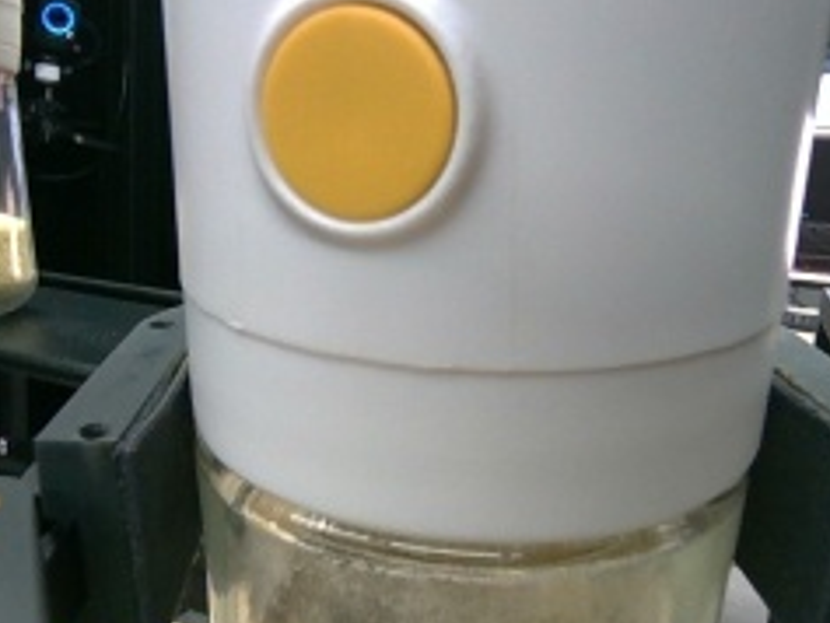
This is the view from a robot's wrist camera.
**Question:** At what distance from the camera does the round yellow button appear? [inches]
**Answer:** Around 2.0 in

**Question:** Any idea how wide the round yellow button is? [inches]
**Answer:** Around 0.6 in

